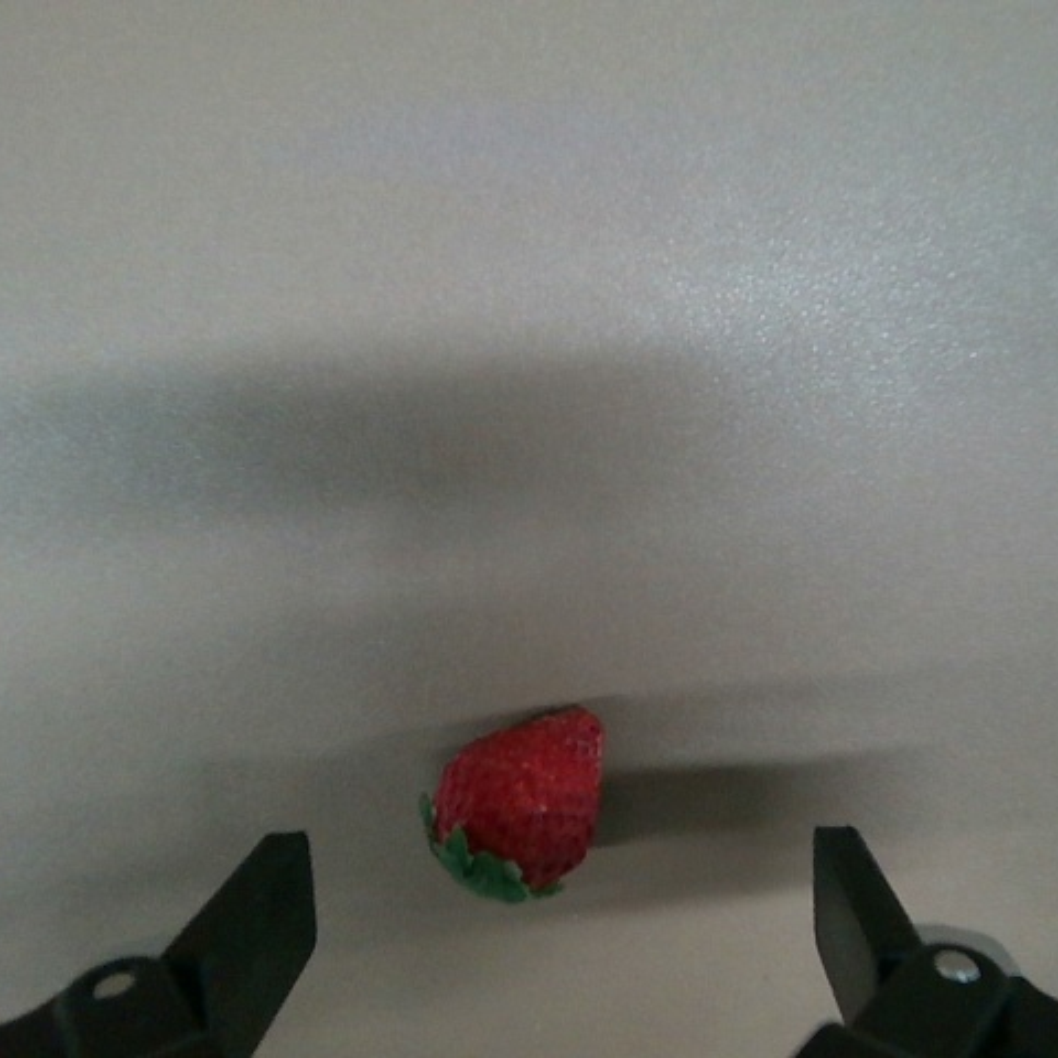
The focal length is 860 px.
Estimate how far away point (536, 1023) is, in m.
0.181
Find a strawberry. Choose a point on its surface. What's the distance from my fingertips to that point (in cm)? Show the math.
Where the fingertips would meet: at (564, 843), depth ≈ 16.4 cm
Strawberry: at (519, 801), depth ≈ 15.6 cm
Ahead = object depth - fingertip depth = 15.6 - 16.4 = -0.8 cm
Right of the fingertips ≈ -0.8 cm
Down from the fingertips ≈ -1.0 cm
Total distance = √(ahead² + right² + down²) = √((-0.8)² + (-0.8)² + (-1.0)²) = 1.5 cm
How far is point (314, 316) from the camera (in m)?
0.153
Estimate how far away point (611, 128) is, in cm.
14.7
